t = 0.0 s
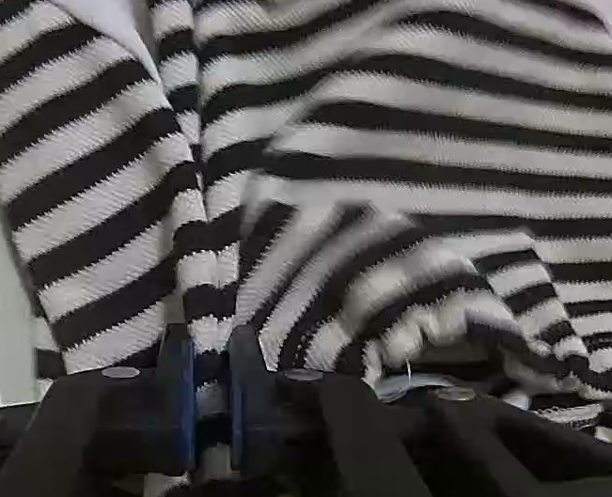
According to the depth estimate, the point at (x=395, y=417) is 9.8 centimeters from the camera.
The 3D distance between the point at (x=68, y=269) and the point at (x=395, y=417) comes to 8.2 centimeters.
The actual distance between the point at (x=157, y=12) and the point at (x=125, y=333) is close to 7.6 centimeters.
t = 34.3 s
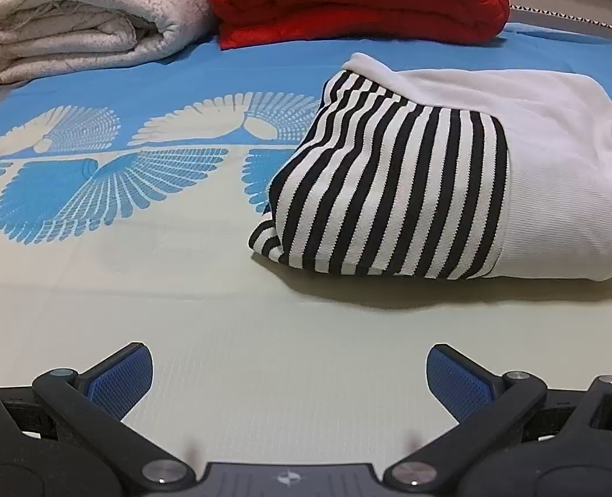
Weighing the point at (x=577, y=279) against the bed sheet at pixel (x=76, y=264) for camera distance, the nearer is the point at (x=577, y=279).
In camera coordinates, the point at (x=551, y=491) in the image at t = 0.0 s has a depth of 7.2 centimeters.
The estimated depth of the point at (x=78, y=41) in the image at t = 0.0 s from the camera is 14.8 centimeters.
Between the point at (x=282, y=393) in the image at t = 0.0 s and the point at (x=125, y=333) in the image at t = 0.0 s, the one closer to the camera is the point at (x=282, y=393) in the image at t = 0.0 s.
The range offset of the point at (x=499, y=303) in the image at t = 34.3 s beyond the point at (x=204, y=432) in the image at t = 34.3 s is 5.1 centimeters.
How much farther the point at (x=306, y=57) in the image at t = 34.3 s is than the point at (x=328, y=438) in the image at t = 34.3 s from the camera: 44.6 centimeters.
